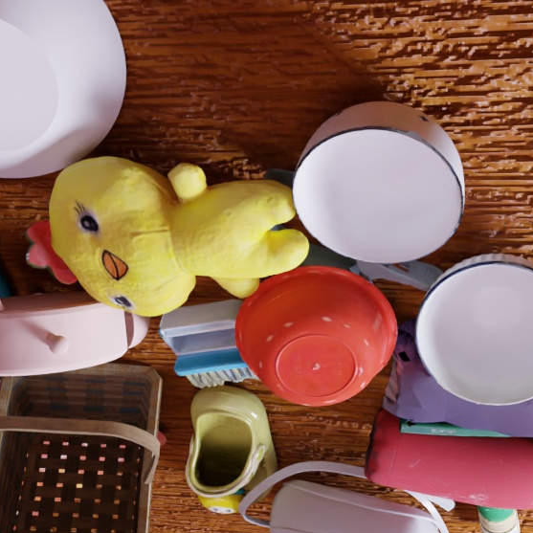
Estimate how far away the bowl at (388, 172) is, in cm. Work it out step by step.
Edge pixels: (291, 185), (464, 184)
Actual span ≈ 11.6 cm
Span in pixels = sqrt((464 - 291)^2 + (185 - 184)^2) = 173 px
Focal length ≈ 880 px
Distance = focal length * actual span / span in pixels = 880 * 11.6 / 173 = 59.0 cm
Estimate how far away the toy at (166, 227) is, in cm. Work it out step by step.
Edge pixels: (27, 230), (307, 252)
Actual span ≈ 20.5 cm
Span in pixels = sqrt((307 - 27)^2 + (252 - 230)^2) = 281 px
Distance = focal length * actual span / span in pixels = 880 * 20.5 / 281 = 64.2 cm
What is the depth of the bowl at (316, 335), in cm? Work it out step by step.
Edge pixels: (235, 335), (396, 335)
Actual span ≈ 12.7 cm
Span in pixels = 396 - 235 = 161 px
Distance = focal length * actual span / span in pixels = 880 * 12.7 / 161 = 69.4 cm
